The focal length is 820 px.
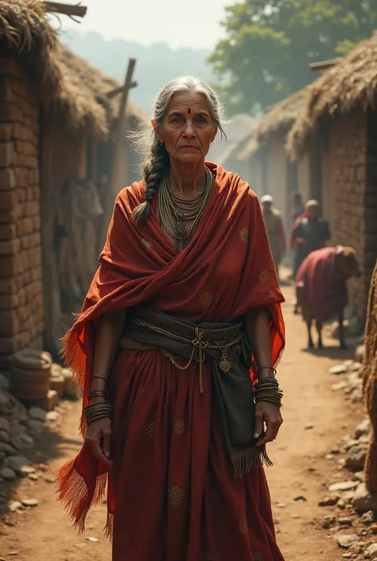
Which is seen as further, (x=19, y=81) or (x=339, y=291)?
(x=339, y=291)

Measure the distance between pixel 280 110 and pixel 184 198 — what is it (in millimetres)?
16228

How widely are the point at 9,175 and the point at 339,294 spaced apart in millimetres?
4269

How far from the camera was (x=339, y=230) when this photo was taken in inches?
447

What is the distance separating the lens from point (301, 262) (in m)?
13.5

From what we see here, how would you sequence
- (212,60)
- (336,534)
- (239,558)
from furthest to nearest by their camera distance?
(212,60) → (336,534) → (239,558)

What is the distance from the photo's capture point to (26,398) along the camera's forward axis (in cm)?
632

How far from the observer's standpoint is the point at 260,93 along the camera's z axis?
37281 millimetres

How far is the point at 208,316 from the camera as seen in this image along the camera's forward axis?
9.43ft

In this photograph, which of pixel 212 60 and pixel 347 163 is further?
pixel 212 60

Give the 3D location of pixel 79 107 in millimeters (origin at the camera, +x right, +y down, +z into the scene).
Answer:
(-1143, -1825, 8586)

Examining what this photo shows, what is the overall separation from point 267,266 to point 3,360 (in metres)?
3.95

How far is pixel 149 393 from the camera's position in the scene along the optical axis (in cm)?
285

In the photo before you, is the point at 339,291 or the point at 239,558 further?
the point at 339,291

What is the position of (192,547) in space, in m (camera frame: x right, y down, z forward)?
(0.01, 0.90, 2.74)

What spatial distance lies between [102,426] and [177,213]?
81 cm

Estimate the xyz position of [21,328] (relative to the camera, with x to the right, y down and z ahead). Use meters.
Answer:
(-1.38, 0.39, 6.71)

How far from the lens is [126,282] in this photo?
2.87m

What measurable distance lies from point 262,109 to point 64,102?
3033cm

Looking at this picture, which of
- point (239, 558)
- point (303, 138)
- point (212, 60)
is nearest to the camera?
point (239, 558)

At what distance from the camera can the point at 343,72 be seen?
30.1 feet

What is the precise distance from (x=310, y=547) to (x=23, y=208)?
396 centimetres

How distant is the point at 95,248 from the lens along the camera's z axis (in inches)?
462
